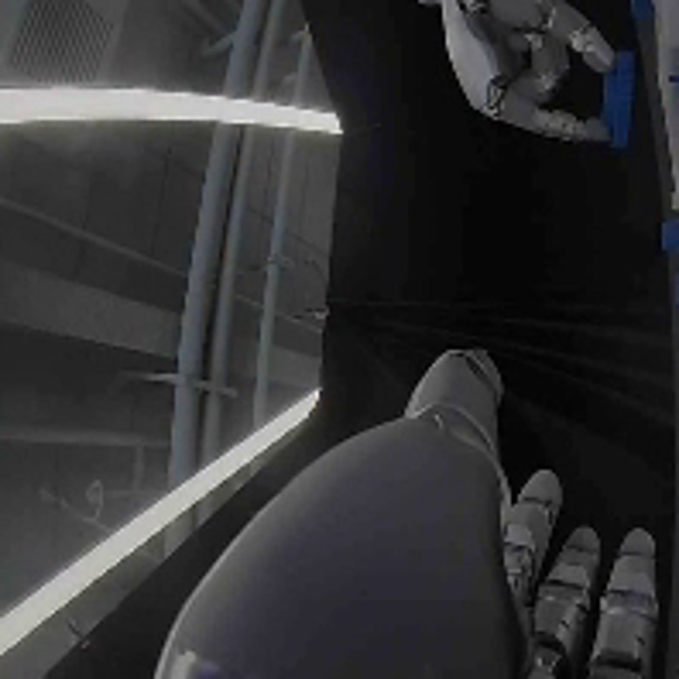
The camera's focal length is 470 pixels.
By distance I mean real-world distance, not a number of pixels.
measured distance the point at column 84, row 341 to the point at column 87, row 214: 0.44 metres
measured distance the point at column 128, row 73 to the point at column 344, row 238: 1.30 metres
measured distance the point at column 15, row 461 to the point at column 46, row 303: 0.57 metres
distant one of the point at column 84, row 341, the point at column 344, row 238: The point at column 84, row 341
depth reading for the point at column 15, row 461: 1.80 metres
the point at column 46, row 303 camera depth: 1.77 metres
